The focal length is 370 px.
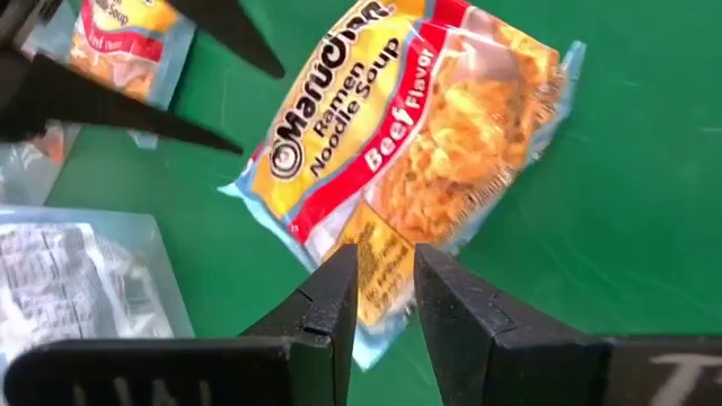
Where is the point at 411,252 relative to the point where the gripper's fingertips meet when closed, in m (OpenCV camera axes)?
(0.009, 0.000, 0.027)

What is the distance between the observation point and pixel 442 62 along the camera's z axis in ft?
0.447

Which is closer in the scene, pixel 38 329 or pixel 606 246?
pixel 606 246

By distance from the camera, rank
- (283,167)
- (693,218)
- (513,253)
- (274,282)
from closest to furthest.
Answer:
(693,218) → (513,253) → (283,167) → (274,282)

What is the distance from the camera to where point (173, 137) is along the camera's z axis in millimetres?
138

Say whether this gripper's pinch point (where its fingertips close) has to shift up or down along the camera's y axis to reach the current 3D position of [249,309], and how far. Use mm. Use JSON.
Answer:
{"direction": "down", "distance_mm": 50}

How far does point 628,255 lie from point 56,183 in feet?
1.734

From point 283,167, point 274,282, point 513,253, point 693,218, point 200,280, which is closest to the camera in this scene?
point 693,218

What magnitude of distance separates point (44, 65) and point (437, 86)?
0.123 metres

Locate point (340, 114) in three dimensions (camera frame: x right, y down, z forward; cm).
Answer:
(-0.8, -3.9, 16.0)

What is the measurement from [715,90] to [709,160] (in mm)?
23

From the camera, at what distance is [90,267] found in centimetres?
22.8

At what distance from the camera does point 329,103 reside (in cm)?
16.4

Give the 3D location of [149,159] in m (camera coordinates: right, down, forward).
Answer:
(-0.175, -0.036, 0.305)

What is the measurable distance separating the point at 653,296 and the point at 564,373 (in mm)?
115

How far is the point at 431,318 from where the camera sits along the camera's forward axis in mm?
91

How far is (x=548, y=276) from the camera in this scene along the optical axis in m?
0.144

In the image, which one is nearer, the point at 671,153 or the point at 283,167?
the point at 671,153

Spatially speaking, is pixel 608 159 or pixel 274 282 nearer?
pixel 608 159

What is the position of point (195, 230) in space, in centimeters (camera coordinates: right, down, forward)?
(-11.9, 2.0, 26.7)

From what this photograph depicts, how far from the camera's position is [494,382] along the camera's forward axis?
6.1 cm

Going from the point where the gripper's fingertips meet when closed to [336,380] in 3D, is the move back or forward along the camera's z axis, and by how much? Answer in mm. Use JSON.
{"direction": "back", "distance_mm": 48}

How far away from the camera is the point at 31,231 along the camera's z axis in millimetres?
215

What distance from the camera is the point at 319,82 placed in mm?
167

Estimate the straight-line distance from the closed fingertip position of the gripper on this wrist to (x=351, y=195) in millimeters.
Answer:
51

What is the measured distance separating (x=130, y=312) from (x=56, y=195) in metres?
0.281

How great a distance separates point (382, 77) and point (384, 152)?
31mm
